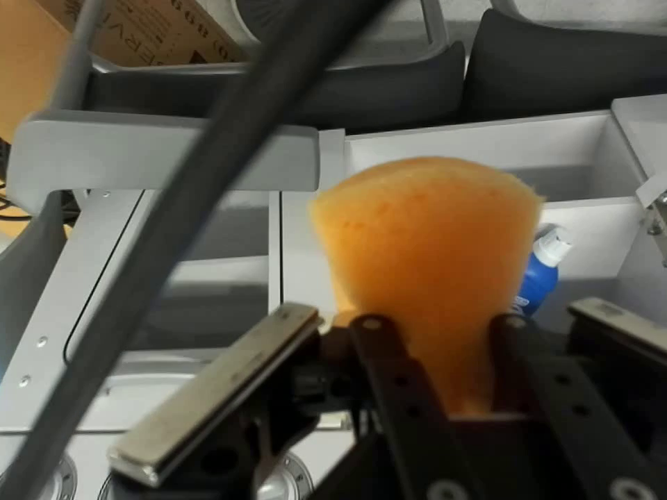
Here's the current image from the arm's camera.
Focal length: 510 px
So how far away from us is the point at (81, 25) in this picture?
0.599 m

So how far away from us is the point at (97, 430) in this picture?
0.333 m

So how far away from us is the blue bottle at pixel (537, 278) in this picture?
0.434 m

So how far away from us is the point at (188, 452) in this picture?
0.085 m

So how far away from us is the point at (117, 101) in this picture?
0.533 m

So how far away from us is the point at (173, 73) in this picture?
0.525 m

